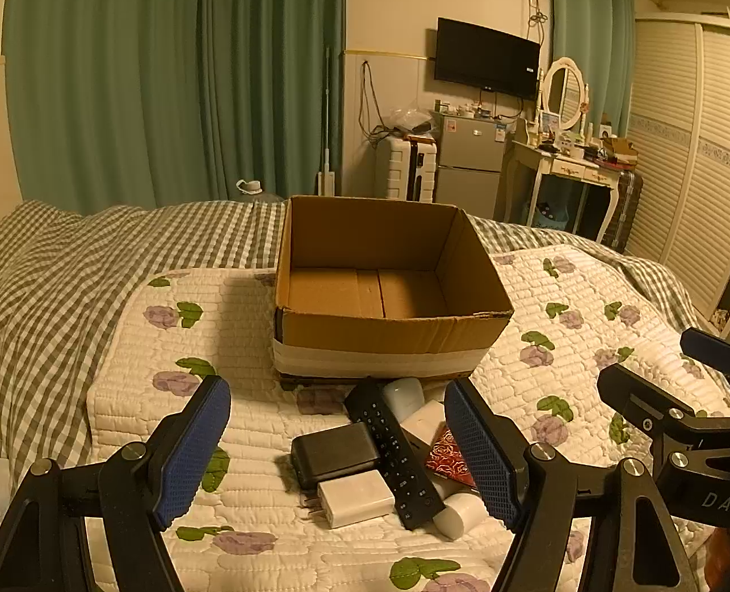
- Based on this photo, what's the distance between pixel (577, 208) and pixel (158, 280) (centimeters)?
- Approx. 274.0 centimeters.
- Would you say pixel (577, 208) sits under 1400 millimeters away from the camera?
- No.
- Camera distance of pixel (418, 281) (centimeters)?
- Approx. 48.0 centimeters.
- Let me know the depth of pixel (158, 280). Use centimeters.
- Approx. 39.9 centimeters.
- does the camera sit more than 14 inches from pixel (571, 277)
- Yes.
